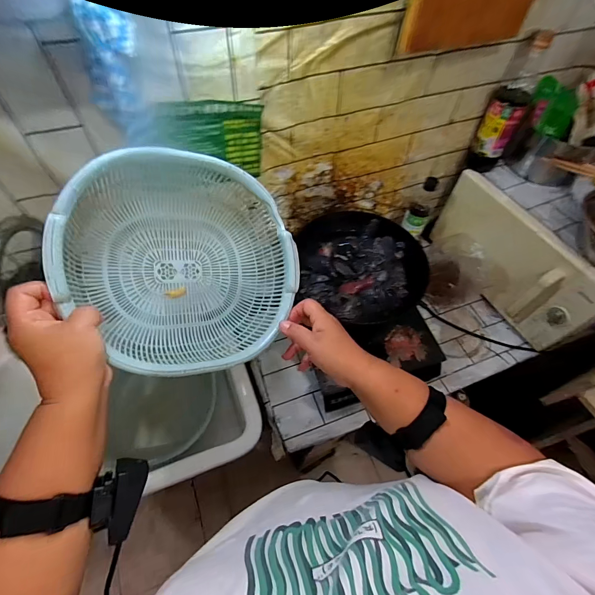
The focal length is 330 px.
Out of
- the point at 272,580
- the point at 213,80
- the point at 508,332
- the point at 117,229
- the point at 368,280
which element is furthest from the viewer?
the point at 508,332

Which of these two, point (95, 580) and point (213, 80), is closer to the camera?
point (213, 80)

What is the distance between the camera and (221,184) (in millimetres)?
490

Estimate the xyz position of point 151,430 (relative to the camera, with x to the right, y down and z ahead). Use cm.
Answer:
(-33.4, 30.3, 74.6)

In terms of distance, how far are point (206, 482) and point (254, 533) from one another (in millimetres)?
991

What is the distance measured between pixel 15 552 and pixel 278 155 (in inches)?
24.46

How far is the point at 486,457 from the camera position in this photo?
0.333 meters

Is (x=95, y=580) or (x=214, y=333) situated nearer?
(x=214, y=333)

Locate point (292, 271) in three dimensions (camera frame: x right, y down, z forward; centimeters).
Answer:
(-0.8, -3.7, 46.4)

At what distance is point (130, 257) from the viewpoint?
1.458 ft

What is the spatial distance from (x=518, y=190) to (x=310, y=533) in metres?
0.817

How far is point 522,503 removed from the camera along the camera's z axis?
29.4 cm

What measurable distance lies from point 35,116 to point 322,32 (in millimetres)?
419

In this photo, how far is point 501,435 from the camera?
35.0 cm

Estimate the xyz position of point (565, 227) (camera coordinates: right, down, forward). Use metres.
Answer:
(0.579, -0.151, 0.706)

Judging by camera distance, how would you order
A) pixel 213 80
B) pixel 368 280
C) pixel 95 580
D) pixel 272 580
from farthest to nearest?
pixel 95 580, pixel 368 280, pixel 213 80, pixel 272 580

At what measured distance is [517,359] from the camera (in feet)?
2.480

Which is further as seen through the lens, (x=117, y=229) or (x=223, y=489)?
(x=223, y=489)

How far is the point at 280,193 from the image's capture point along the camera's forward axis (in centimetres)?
68.0

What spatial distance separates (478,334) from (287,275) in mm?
600

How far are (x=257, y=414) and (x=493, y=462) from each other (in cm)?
41.4

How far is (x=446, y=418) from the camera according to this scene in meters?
0.358

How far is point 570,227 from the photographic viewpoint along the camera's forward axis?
0.691 m
